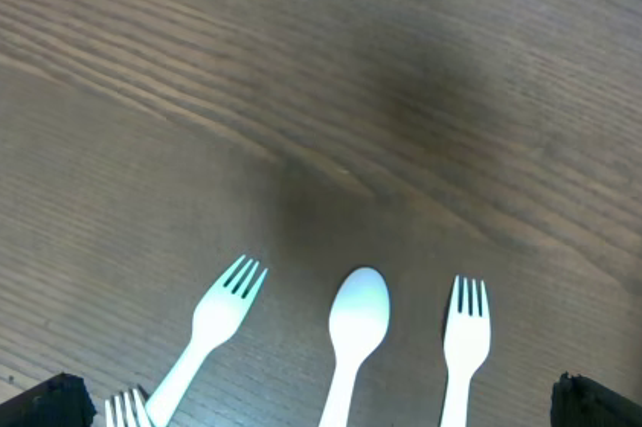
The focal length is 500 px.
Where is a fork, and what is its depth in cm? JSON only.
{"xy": [229, 296], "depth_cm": 27.8}
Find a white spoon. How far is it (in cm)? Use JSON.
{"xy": [362, 304], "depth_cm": 28.3}
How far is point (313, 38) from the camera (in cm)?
32.9
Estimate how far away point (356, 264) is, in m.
0.30
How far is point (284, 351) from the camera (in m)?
0.28
